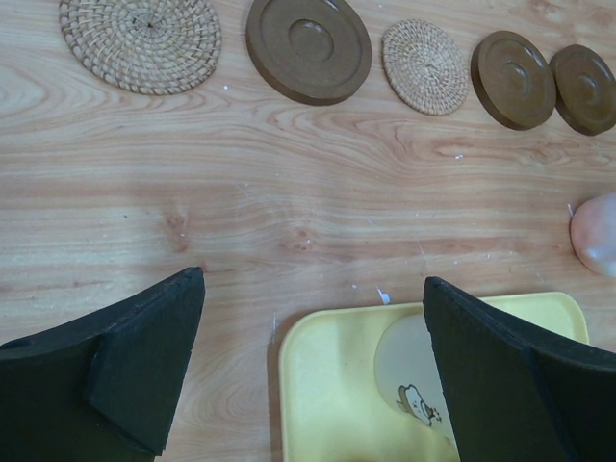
> Ignoring left-right and up-down, how far ahead of the fingers along the approach axis is the tan woven coaster at (148, 47), in meters?
Approx. 0.191 metres.
> Find the depth of the dark brown coaster at (309, 47). In meters, please.
Approx. 0.313 metres.
> The tan woven coaster at (148, 47), relative to the gripper: left side or right side?
Left.
